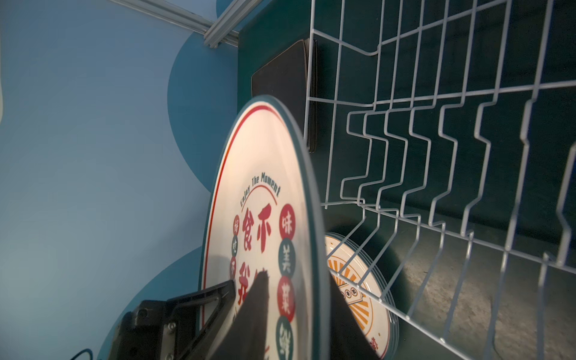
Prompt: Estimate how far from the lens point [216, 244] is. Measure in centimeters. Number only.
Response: 20.9

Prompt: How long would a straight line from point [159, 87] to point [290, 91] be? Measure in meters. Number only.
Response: 0.447

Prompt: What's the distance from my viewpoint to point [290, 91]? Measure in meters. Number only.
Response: 0.409

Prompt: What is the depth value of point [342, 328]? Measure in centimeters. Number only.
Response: 6.1

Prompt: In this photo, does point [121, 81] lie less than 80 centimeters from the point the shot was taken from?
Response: Yep.

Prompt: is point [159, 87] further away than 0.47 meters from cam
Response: Yep.

